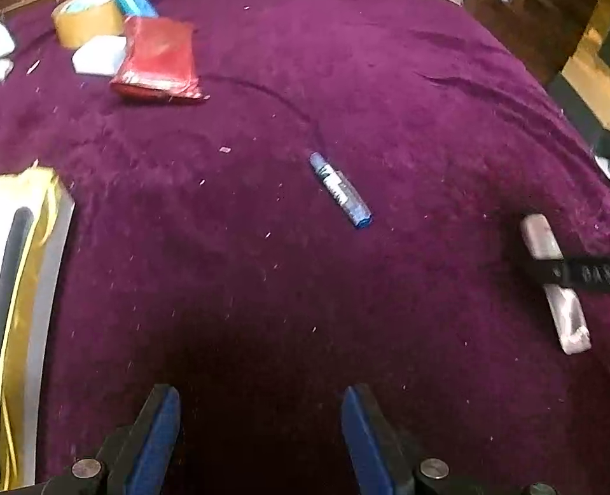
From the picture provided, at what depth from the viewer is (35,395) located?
15.8 centimetres

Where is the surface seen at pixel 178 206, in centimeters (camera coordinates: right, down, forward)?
(-8.6, -3.0, 25.7)

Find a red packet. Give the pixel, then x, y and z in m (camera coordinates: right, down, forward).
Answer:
(158, 62), at (-0.128, -0.174, 0.311)

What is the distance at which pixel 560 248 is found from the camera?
0.903 feet

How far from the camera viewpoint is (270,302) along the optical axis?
225 millimetres

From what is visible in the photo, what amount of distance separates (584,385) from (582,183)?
0.699 feet

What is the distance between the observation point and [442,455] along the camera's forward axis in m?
0.18

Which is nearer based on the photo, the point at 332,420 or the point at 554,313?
the point at 332,420

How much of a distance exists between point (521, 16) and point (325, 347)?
3.23 m

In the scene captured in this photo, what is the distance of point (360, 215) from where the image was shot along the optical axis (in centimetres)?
25.8

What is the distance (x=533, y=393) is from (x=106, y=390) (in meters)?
0.26

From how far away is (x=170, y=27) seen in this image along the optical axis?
35.9 cm

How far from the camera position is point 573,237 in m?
0.28

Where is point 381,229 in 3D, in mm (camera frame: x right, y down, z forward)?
(52, -13, 263)

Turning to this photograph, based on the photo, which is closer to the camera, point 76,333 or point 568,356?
point 76,333

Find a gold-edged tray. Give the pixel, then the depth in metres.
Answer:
[37, 272], 0.177 metres

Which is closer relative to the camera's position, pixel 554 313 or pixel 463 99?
pixel 554 313

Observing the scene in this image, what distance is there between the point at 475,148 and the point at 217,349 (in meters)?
0.28

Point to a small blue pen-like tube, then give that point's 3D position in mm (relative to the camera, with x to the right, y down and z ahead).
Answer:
(339, 190), at (24, -39, 267)

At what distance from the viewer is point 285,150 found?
0.970 feet
